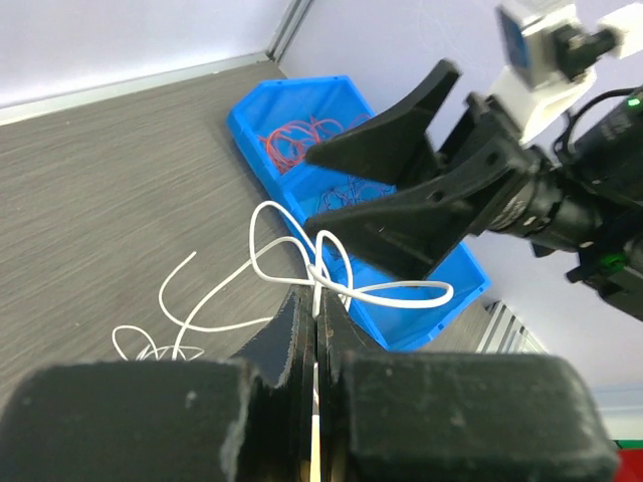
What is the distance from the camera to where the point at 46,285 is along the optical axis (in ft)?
1.407

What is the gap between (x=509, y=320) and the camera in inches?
32.51

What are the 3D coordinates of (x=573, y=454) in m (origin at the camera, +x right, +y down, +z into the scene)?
(0.019, 0.016, 0.030)

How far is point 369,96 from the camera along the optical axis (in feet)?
2.605

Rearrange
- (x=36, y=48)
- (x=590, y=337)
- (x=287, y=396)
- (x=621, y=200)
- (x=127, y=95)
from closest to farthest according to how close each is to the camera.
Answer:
1. (x=287, y=396)
2. (x=621, y=200)
3. (x=36, y=48)
4. (x=127, y=95)
5. (x=590, y=337)

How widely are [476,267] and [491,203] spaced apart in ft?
1.624

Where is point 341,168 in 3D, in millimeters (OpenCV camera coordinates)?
(14, -58, 304)

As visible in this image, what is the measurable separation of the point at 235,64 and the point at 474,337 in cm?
70.0

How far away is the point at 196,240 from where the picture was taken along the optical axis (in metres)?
0.546

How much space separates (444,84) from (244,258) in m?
0.387

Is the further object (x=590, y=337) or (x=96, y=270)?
(x=590, y=337)

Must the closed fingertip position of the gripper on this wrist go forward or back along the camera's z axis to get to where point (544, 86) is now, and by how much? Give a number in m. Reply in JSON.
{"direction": "forward", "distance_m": 0.061}

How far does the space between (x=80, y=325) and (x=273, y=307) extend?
0.775 feet

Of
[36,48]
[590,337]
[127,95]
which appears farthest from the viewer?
[590,337]

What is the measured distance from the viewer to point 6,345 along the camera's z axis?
388 millimetres

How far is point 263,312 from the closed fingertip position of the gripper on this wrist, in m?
0.414

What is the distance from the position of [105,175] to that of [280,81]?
11.57 inches

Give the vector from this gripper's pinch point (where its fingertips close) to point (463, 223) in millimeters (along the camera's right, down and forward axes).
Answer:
(80, -29, 66)

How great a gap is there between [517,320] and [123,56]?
34.65 inches

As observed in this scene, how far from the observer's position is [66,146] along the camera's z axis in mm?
512

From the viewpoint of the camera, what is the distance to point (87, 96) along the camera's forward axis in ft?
1.847

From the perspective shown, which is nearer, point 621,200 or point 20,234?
point 621,200

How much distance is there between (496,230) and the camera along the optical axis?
268 millimetres

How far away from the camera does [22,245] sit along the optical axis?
0.435 metres

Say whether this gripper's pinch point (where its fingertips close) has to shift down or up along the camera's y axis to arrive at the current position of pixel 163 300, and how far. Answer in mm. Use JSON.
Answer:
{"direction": "down", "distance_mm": 53}

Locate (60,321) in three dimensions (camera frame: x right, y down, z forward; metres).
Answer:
(-0.282, 0.085, 0.420)

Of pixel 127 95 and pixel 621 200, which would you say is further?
pixel 127 95
